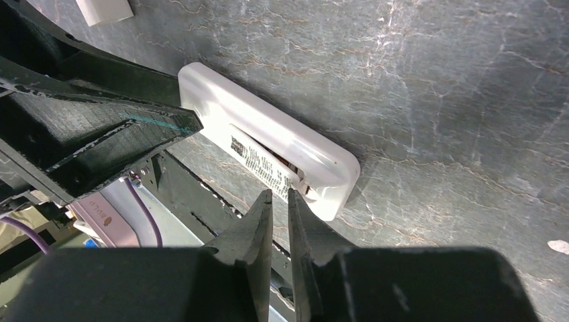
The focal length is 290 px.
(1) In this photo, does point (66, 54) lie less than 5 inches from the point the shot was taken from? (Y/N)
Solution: N
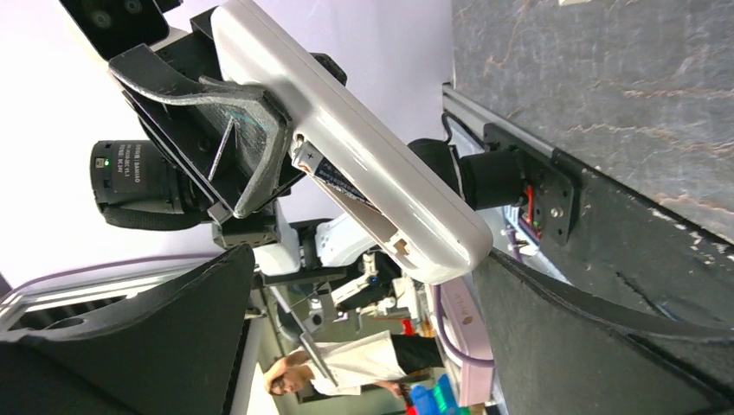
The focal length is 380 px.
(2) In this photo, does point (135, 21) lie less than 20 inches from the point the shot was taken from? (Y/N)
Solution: Y
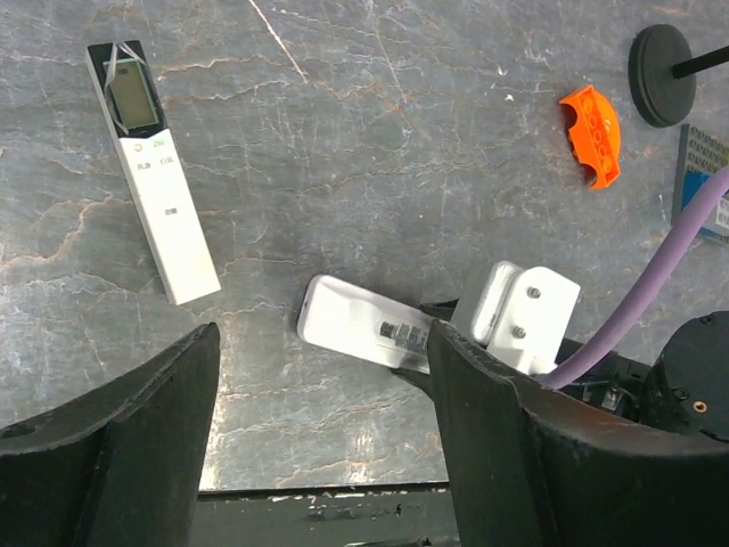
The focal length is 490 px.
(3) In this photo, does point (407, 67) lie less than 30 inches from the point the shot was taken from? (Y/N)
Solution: Y
